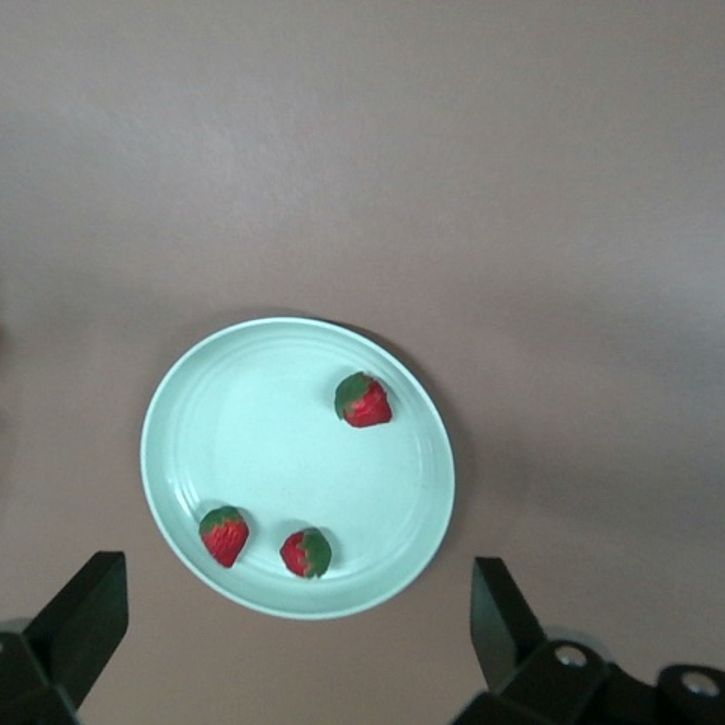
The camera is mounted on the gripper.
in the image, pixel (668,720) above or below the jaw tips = below
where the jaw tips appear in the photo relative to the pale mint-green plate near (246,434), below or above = below
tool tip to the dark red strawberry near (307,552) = 22 centimeters
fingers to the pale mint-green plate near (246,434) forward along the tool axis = 22 centimeters
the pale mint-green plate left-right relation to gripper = left
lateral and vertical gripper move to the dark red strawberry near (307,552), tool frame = 1 centimeter to the left / 7 centimeters down
